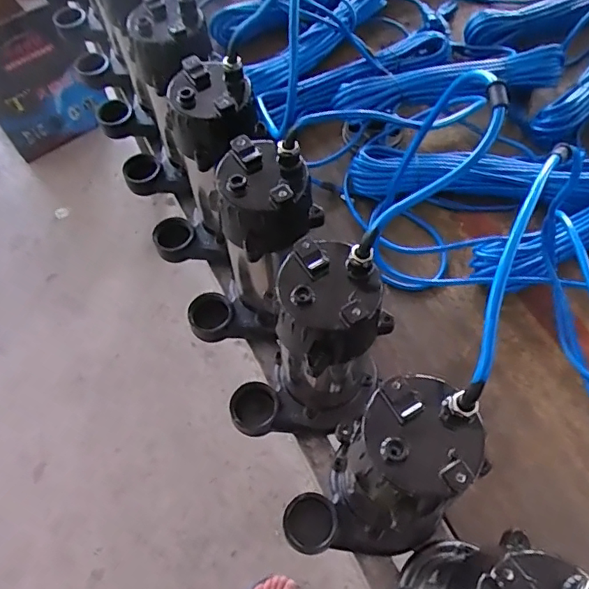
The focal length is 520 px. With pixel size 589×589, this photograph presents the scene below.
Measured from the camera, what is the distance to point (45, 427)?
1.364m

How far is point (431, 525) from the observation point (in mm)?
510

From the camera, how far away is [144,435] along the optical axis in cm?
134.8

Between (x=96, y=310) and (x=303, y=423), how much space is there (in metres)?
1.046

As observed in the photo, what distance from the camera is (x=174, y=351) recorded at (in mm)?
1479

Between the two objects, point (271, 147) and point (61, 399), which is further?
point (61, 399)

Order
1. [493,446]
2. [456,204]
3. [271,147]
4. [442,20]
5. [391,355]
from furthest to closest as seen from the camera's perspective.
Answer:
[442,20] → [456,204] → [391,355] → [493,446] → [271,147]

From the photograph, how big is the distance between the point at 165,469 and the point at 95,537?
0.750 ft

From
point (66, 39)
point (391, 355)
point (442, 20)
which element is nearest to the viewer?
point (391, 355)

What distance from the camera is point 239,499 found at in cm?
131.0

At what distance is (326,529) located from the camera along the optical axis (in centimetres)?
51.7

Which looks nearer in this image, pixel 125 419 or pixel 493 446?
pixel 493 446

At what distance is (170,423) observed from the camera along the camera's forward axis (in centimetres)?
135.3

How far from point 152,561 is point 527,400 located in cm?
104.3

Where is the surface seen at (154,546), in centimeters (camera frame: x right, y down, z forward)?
(-34.3, 61.7, 126.8)

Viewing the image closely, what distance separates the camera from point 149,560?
1.259 m

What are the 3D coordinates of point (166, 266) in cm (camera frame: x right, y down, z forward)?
(-38.0, -8.2, 153.6)

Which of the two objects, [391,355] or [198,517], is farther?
[198,517]

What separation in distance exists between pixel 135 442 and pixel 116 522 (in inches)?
7.62

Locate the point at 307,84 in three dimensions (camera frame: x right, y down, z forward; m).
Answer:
(0.020, -0.322, 0.793)

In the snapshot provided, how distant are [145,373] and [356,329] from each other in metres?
1.117

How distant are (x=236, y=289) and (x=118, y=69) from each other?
507mm

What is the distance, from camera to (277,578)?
1.208m
